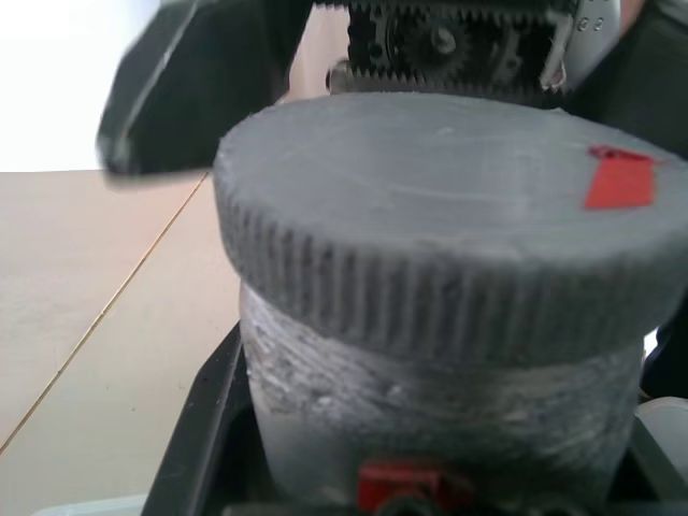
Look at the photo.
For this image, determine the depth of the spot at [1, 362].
12.8 inches
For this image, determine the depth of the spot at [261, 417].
2.5 inches
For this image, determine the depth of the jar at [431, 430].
2.2 inches
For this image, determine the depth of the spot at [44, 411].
11.2 inches
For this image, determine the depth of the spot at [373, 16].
4.0 inches
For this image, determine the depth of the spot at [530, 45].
3.7 inches
